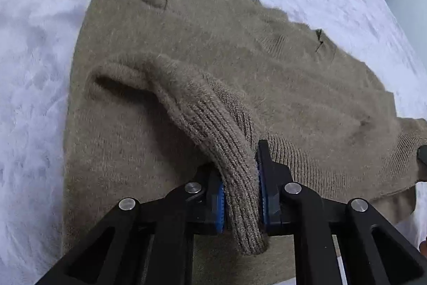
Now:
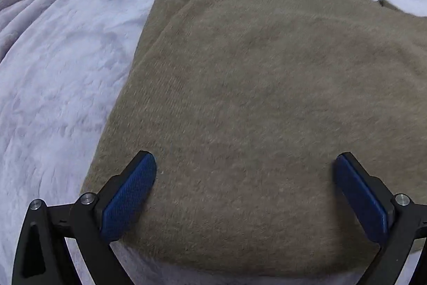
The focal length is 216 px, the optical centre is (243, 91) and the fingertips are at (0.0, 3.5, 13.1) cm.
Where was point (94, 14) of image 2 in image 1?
out of view
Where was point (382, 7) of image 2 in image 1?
[319, 41]
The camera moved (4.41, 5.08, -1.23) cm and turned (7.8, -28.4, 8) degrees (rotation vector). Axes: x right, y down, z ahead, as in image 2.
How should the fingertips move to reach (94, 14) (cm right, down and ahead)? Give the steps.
Same point in image 1: out of view, so can't triangulate
Estimated depth ≈ 22.1 cm
Right of the camera ≈ -19.6 cm
Down from the camera ≈ -10.0 cm
From the fingertips = (right, down, depth) - fingertips = (-19.6, -10.0, 22.1) - (0.0, 3.5, 13.1) = (-19.6, -13.5, 9.0) cm
Is that point where the fingertips would close? no
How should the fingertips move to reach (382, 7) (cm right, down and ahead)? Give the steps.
Same point in image 1: (319, 41)
Lens distortion: too large to triangulate
Estimated depth ≈ 23.1 cm
Right of the camera ≈ 18.8 cm
Down from the camera ≈ -11.3 cm
From the fingertips = (right, down, depth) - fingertips = (18.8, -11.3, 23.1) - (0.0, 3.5, 13.1) = (18.8, -14.8, 10.0) cm
Is that point where the fingertips would close? no
